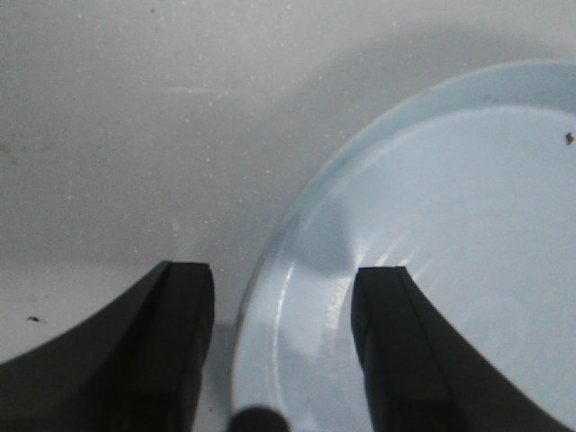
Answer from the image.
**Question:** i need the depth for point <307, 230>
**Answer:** It's 14 centimeters away.

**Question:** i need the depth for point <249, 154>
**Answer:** It's 14 centimeters away.

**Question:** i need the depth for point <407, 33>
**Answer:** It's 14 centimeters away.

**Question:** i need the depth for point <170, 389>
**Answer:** It's 7 centimeters away.

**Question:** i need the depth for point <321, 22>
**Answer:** It's 13 centimeters away.

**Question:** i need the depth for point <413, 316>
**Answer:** It's 9 centimeters away.

